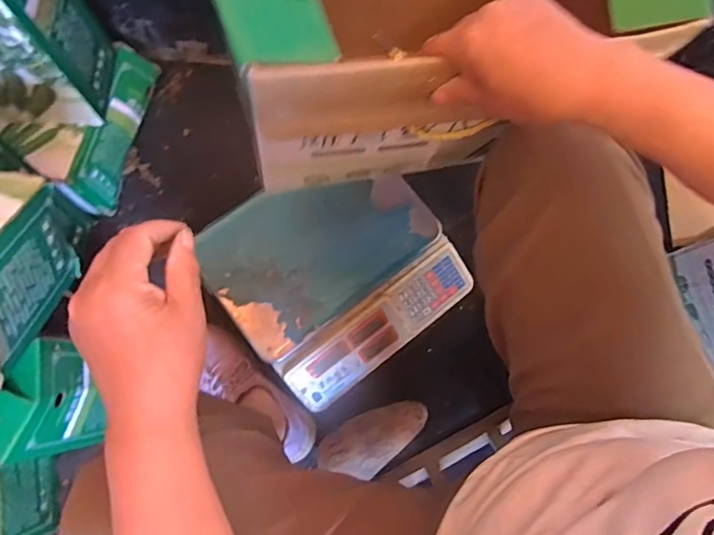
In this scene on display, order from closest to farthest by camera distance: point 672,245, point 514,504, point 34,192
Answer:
point 514,504
point 34,192
point 672,245

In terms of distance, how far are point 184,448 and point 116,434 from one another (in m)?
0.04

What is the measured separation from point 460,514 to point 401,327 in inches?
15.97

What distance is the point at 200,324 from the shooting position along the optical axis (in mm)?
316

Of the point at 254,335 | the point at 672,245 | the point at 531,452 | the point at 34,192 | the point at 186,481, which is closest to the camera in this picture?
the point at 186,481

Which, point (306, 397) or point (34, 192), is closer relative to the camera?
point (34, 192)

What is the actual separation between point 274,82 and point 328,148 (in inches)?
5.54

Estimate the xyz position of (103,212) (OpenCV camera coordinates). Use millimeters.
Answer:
(-413, -91, 868)

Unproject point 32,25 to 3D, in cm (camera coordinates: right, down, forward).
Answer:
(-37.4, -28.0, 61.9)

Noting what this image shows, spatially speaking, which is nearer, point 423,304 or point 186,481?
point 186,481

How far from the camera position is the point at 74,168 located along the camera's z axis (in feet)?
2.52

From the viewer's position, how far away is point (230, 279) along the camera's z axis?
2.480 ft

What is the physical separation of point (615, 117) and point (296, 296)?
0.54 m

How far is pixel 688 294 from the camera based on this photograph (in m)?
0.75

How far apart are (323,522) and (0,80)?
69.1 centimetres

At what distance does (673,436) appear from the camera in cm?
37.7

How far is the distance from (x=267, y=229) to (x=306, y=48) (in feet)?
1.43

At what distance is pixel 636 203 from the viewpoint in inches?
15.16

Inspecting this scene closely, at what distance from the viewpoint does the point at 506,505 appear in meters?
0.37

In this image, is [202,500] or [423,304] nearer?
[202,500]

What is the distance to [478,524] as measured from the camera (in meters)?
0.37

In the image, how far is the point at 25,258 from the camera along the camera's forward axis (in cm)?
53.4

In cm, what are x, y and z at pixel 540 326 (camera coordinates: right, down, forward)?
(16.1, 5.2, 43.8)
